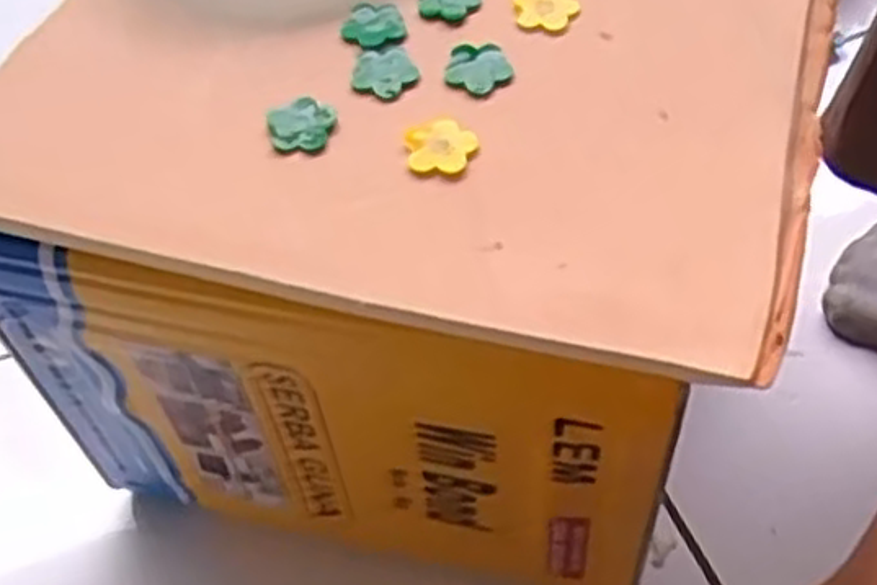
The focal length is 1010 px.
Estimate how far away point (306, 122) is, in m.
0.336
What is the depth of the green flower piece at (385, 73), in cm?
35.3
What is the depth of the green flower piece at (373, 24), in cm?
36.7
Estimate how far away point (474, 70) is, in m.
0.348
